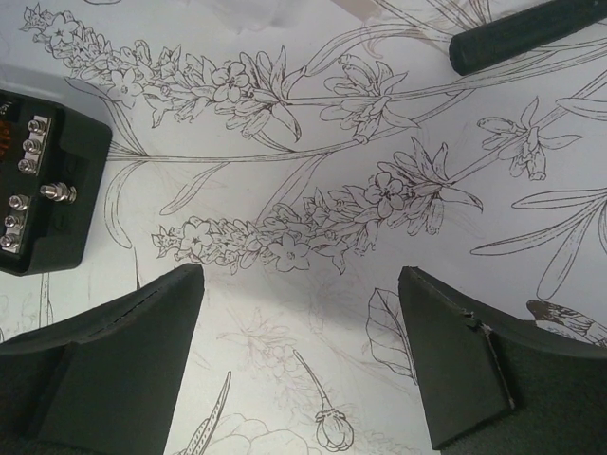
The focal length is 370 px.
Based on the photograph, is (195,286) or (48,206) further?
(48,206)

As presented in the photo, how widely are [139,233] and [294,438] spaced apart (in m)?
0.136

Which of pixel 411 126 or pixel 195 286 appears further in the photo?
pixel 411 126

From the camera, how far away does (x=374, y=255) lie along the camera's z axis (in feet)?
0.610

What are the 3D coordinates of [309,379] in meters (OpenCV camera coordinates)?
(0.002, 0.077, 0.190)

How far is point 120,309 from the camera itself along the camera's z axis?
0.310 feet

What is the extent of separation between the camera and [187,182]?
7.89 inches

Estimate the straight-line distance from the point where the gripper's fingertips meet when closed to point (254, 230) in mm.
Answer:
53

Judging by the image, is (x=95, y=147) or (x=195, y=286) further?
(x=95, y=147)

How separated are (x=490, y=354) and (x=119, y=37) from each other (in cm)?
23.6

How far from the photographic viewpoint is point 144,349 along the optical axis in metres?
0.096

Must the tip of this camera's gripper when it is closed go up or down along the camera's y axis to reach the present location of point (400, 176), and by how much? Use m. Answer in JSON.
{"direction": "up", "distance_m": 0.044}

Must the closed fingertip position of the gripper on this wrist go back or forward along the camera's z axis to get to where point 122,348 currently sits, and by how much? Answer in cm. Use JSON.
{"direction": "back", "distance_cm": 6.4}

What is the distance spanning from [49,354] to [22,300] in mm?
196

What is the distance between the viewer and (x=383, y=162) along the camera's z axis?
18.6 centimetres

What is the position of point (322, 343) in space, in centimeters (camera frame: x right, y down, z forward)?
(0.8, 5.8, 18.9)

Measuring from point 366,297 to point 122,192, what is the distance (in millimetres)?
144

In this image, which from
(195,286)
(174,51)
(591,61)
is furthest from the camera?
(174,51)

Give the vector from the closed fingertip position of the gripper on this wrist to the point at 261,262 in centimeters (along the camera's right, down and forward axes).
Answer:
(-1.8, -0.1, 4.5)

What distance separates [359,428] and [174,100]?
198 millimetres

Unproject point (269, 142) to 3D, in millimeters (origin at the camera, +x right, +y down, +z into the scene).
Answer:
(-19, -45, 194)

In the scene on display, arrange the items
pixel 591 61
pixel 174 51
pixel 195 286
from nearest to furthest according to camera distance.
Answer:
pixel 195 286
pixel 591 61
pixel 174 51

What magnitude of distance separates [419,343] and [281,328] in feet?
0.277

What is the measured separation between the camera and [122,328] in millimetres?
84

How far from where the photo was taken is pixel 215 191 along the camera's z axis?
0.650 feet

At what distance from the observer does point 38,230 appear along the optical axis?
0.613 feet

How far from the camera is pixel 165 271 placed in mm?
201
